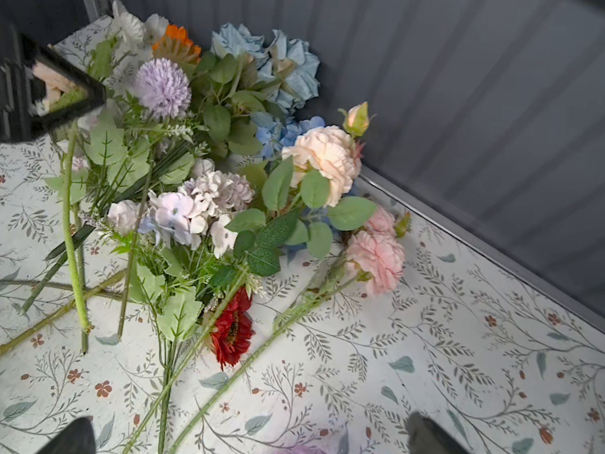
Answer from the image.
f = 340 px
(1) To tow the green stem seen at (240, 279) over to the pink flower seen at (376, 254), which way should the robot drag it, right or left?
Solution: right
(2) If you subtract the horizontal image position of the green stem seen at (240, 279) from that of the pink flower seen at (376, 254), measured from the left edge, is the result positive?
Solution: yes
